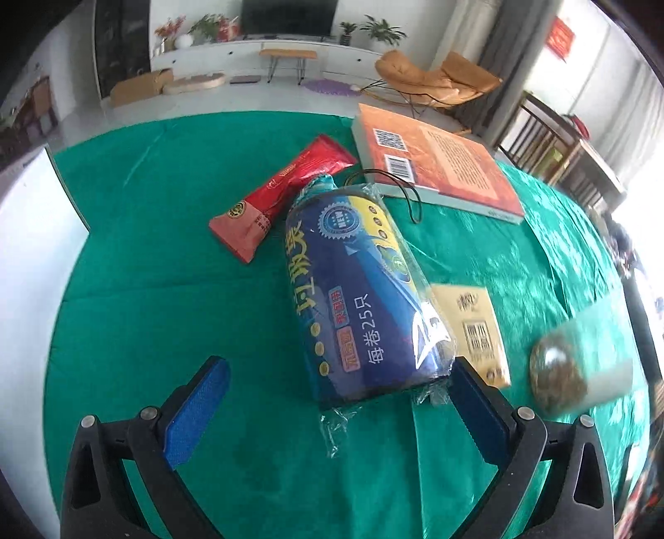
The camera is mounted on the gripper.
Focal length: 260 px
Prompt: Tell me: pixel (507, 352) or pixel (246, 321), which is nearer the camera? Reply in plain English.
Response: Pixel (246, 321) is in front.

Prompt: I want to know how far pixel (350, 450) is from the camera. Reply in plain English.
Response: Around 12.1cm.

Prompt: Give an estimate of the distance between pixel (507, 352) and pixel (246, 321). Reply in plain English.
Response: That's roughly 20.0cm.

Prompt: Quick one: depth of pixel (349, 172)? Reply in plain English.
Response: Estimated at 23.5cm.

Prompt: Report the depth value at pixel (220, 423). Reply in plain English.
Response: 11.5cm from the camera.

Prompt: Depth-wise, which is further back, pixel (484, 214) or pixel (336, 221)? Reply in plain English.
Response: Pixel (484, 214), it's more distant.

Prompt: Tell me the distance between pixel (336, 221) and pixel (220, 423). Reply in plain English.
Response: It's about 12.6cm.

